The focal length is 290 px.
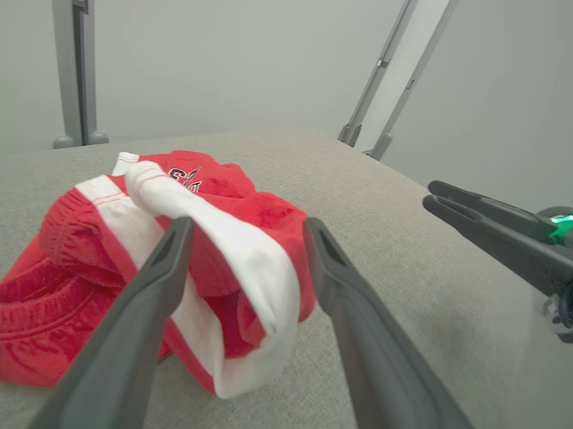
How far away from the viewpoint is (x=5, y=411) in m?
0.120

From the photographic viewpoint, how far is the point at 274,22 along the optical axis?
712 millimetres

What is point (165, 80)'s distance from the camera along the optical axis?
2.031 ft

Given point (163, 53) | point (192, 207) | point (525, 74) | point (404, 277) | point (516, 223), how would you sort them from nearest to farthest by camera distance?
point (192, 207) → point (516, 223) → point (404, 277) → point (163, 53) → point (525, 74)

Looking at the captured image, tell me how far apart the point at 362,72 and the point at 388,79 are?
112mm

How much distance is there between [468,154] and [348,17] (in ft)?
1.857

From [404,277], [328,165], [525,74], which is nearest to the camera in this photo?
[404,277]

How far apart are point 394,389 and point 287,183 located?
1.075 feet

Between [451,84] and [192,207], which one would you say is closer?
[192,207]

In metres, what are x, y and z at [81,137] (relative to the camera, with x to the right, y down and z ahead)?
(-0.428, -0.161, 0.564)

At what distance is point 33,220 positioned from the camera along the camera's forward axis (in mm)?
203

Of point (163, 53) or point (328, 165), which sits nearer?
point (328, 165)

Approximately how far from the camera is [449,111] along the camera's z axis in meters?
0.977

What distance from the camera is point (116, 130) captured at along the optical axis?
0.611 m

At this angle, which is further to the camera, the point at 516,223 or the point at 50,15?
the point at 50,15

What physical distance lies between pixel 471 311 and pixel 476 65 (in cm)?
87.7

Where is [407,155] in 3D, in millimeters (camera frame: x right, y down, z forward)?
(443, -219, 1114)

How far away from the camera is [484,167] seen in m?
0.947

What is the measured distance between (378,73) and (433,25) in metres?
0.221

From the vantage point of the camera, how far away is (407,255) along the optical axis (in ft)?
1.142

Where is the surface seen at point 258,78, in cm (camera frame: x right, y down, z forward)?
(-7.7, -37.2, 78.3)

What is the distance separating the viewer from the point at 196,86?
0.679 metres

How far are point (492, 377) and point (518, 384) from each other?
0.085 ft
